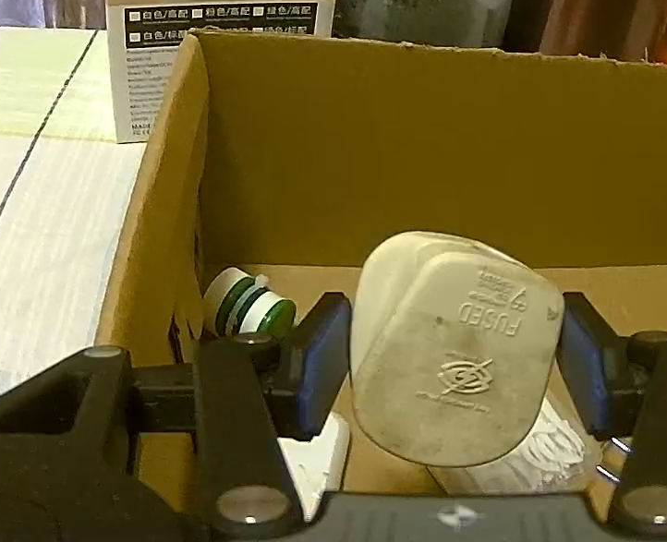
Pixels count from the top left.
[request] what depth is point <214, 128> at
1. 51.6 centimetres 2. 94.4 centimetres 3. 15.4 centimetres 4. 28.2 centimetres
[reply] 4. 28.2 centimetres
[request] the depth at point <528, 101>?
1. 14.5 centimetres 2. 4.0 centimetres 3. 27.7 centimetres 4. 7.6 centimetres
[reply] 3. 27.7 centimetres
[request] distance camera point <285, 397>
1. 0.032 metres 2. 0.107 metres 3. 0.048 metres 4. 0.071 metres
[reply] 2. 0.107 metres
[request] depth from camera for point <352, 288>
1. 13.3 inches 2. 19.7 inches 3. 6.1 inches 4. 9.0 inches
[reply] 1. 13.3 inches
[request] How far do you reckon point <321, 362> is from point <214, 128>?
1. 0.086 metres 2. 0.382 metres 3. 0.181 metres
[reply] 3. 0.181 metres
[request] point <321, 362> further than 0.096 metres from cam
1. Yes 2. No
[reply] 1. Yes
